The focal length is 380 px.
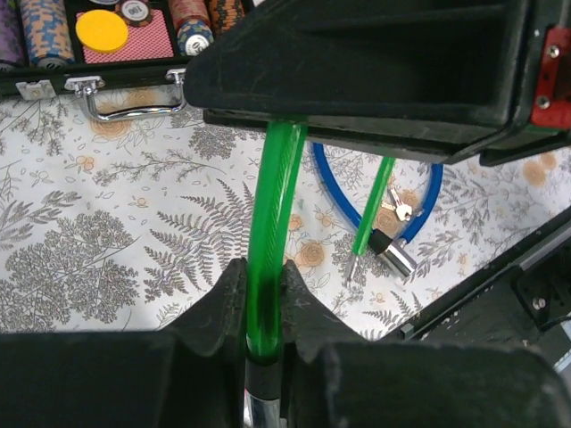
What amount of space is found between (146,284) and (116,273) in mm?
30

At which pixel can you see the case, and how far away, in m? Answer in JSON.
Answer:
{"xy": [21, 86], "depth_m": 0.339}

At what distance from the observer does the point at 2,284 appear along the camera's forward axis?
0.32 m

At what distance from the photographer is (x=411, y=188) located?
485 millimetres

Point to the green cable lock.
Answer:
[273,196]

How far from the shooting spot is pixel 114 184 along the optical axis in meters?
0.37

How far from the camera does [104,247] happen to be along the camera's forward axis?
35.6 cm

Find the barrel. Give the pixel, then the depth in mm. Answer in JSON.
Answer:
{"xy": [394, 257], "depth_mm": 427}

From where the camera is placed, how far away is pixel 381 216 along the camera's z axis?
46.0 centimetres

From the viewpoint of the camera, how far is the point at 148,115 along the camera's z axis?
0.40 metres

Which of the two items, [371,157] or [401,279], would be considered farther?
[371,157]

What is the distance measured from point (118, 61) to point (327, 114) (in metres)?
0.34

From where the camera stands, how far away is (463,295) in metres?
0.47

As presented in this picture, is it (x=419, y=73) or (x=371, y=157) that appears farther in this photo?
(x=371, y=157)

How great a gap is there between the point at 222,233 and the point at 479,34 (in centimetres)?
33.2

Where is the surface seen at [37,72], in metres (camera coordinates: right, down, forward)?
(-0.227, -0.130, 0.340)

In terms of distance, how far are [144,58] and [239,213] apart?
192 mm

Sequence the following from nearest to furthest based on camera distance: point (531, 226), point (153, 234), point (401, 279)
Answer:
1. point (153, 234)
2. point (401, 279)
3. point (531, 226)

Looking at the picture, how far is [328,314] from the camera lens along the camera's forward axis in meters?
0.09

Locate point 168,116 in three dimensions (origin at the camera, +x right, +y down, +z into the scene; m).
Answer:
(-0.128, -0.106, 0.411)
